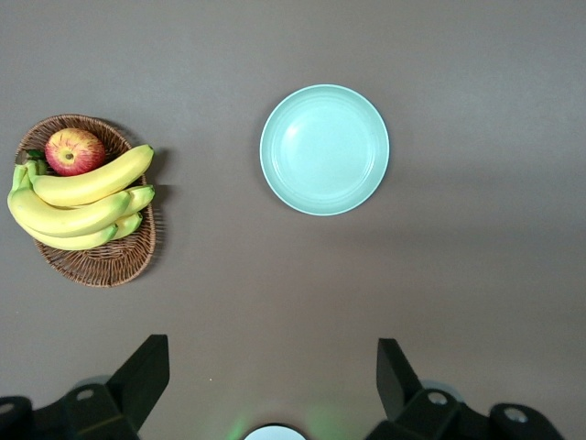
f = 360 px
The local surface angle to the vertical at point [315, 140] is 90 deg.
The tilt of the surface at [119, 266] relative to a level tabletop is 29 deg.
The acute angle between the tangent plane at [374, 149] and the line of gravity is 64 deg.
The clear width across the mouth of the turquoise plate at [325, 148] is 19 cm.
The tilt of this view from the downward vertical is 14 deg.
